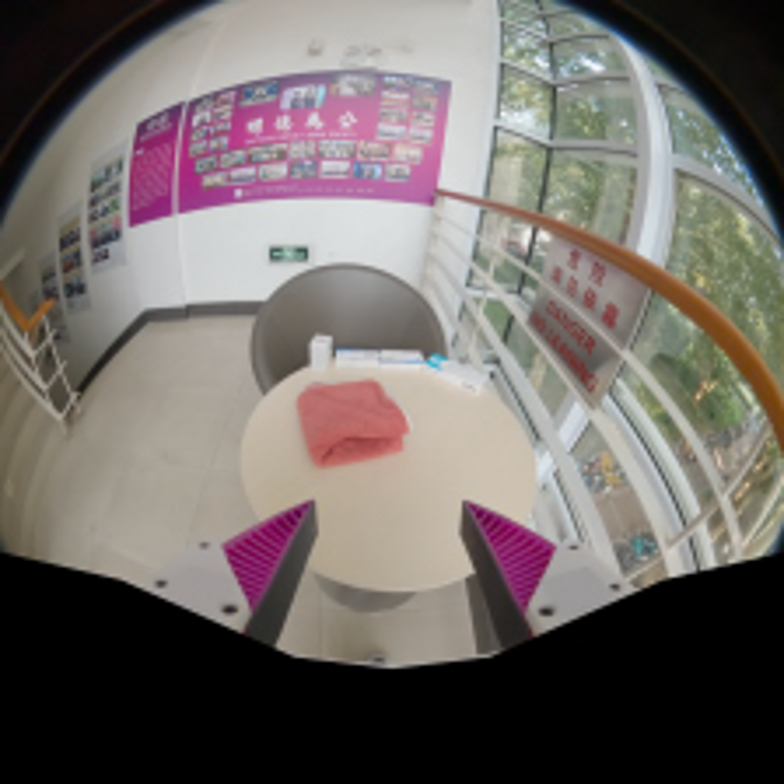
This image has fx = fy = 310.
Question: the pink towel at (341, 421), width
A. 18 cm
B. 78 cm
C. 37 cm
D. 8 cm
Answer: A

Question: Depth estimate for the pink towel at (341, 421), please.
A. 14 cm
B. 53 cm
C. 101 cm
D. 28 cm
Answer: B

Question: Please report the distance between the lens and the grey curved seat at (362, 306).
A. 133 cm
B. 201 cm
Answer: A

